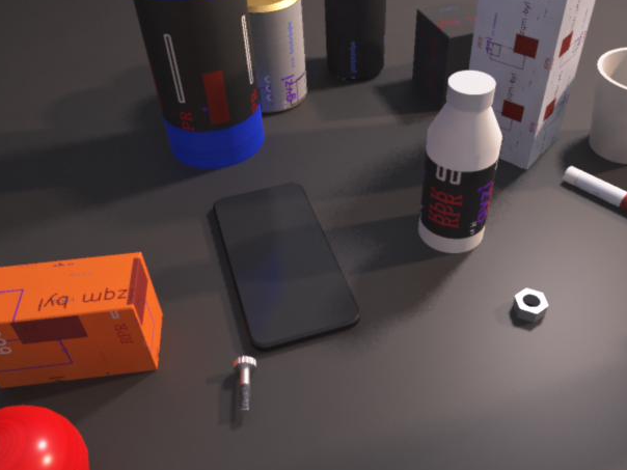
**Question:** Which is nearer to us in this shot, the can at 277,47 or the phone at 282,268?
**Answer:** phone

**Question:** camera to the surface at 143,310 distance pls
Report lengths in metres.
**Answer:** 0.386

**Question:** Quick one: depth of the surface at 253,195? Report lengths in metres.
**Answer:** 0.516

**Question:** Compute the depth of the surface at 464,55 in camera coordinates. Report lengths in metres.
**Answer:** 0.575

**Question:** i need the depth for the surface at 244,134
Report lengths in metres.
**Answer:** 0.549

**Question:** Find the real distance, not the image one, between the phone at 282,268 and the can at 277,47. Report lengths in metres.
**Answer:** 0.229

